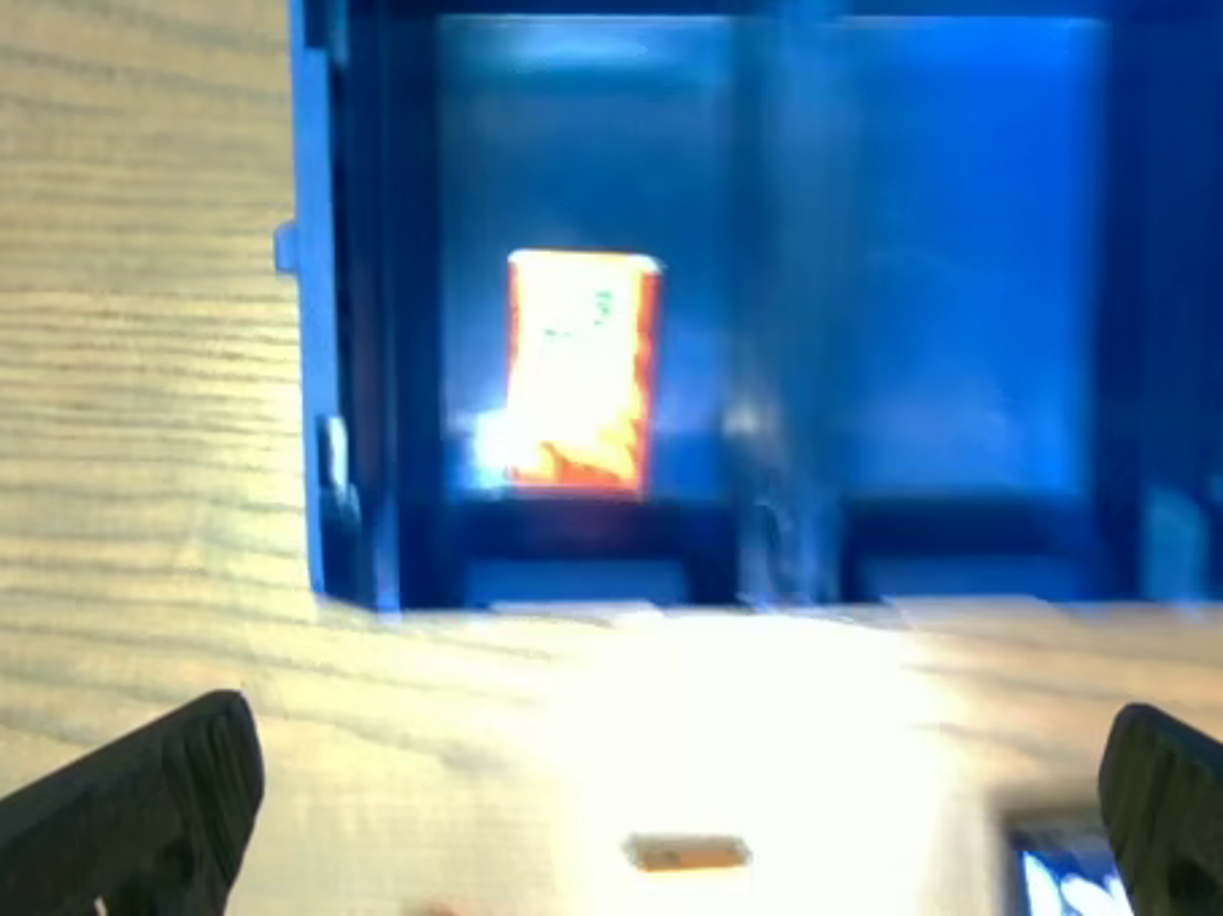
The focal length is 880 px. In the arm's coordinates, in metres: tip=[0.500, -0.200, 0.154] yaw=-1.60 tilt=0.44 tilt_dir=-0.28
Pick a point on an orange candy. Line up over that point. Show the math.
Orange candy: at (579, 371)
Going straight down, the gripper lands at: (636, 538)
Gap right in the picture ~ -0.015 m
Gap up in the picture ~ 0.046 m
Picture right, in the arm's axes = (cos(yaw), sin(yaw)) = (cos(-1.60), sin(-1.60)) = (-0.029, -1.000)
Picture up, in the arm's axes = (-sin(yaw), cos(yaw)) = (1.000, -0.029)
Move = gap right * picture right + gap up * picture up = -0.015 * (-0.029, -1.000) + 0.046 * (1.000, -0.029) = (0.046, 0.014) m
Target = tip + move = (0.500, -0.200) + (0.046, 0.014) = (0.546, -0.186) m
Distance to move = sqrt(0.046**2 + 0.014**2) = 0.048 m
Already lined up (within 0.02 m)? 0.048 >= 0.02, so no
